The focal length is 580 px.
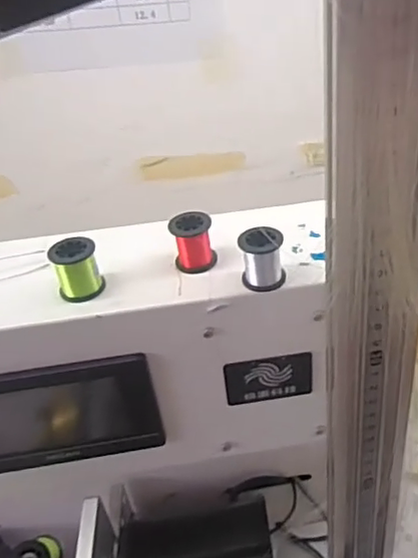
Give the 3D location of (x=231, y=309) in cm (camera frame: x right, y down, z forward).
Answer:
(1.6, 1.7, 35.5)

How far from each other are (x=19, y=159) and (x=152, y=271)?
324 millimetres

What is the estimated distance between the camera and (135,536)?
0.500m

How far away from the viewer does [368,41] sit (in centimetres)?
17.2

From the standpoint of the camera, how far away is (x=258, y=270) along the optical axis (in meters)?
0.349

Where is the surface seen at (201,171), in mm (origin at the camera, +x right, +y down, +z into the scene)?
(-3, -119, 634)

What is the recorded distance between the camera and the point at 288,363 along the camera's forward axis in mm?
388

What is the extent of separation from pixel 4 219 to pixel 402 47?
0.556 meters

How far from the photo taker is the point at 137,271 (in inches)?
15.08

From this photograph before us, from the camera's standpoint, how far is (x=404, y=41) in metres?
0.170

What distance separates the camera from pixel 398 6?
0.539 ft

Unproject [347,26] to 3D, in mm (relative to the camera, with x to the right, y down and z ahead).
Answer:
(44, -79, 171)

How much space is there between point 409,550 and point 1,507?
0.374 m

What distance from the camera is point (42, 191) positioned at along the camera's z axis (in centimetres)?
65.8

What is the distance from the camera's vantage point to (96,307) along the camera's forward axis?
36.7cm

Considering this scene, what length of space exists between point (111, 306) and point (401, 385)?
178mm
